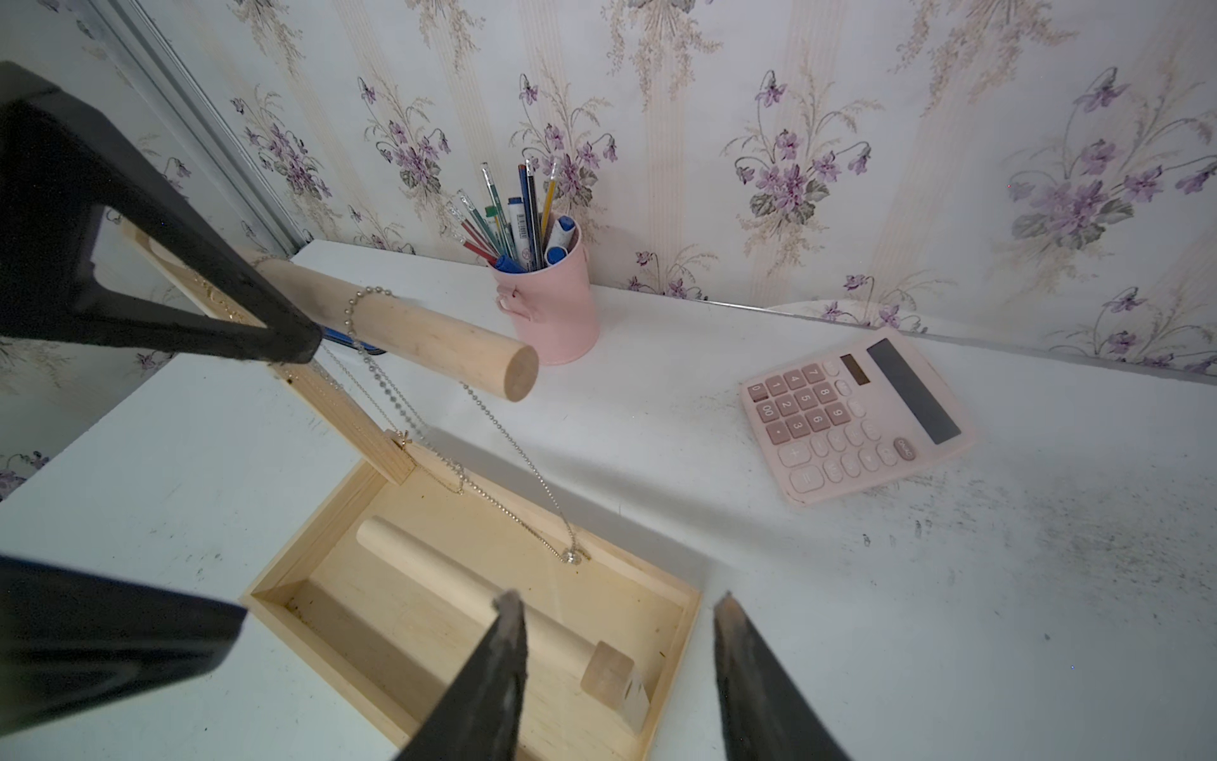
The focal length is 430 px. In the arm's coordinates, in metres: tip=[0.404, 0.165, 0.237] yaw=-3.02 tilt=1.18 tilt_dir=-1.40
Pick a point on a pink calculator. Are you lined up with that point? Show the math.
Pink calculator: at (856, 416)
Spot straight below the gripper: (656, 714)
Error right in the image ≈ 0.176 m
Error up in the image ≈ 0.186 m
Image right, in the arm's axes = (cos(yaw), sin(yaw)) = (cos(-3.02), sin(-3.02)) = (-0.993, -0.121)
Image up, in the arm's axes = (-sin(yaw), cos(yaw)) = (0.121, -0.993)
Move = error right × image right + error up × image up = 0.176 × (-0.993, -0.121) + 0.186 × (0.121, -0.993) = (-0.152, -0.206) m
Goal = tip + move = (0.404, 0.165) + (-0.152, -0.206) = (0.252, -0.041) m
Length of the move = √((-0.152)² + (-0.206)²) = 0.256 m
Lined up (within 0.02 m)? 0.256 ≥ 0.02, so no
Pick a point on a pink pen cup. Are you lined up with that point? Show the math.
Pink pen cup: at (547, 302)
Spot straight below the gripper: (656, 714)
Error right in the image ≈ -0.081 m
Error up in the image ≈ 0.285 m
Image right, in the arm's axes = (cos(yaw), sin(yaw)) = (cos(-3.02), sin(-3.02)) = (-0.993, -0.121)
Image up, in the arm's axes = (-sin(yaw), cos(yaw)) = (0.121, -0.993)
Move = error right × image right + error up × image up = -0.081 × (-0.993, -0.121) + 0.285 × (0.121, -0.993) = (0.115, -0.273) m
Goal = tip + move = (0.404, 0.165) + (0.115, -0.273) = (0.519, -0.108) m
Length of the move = √(0.115² + (-0.273)²) = 0.296 m
Lined up (within 0.02 m)? 0.296 ≥ 0.02, so no
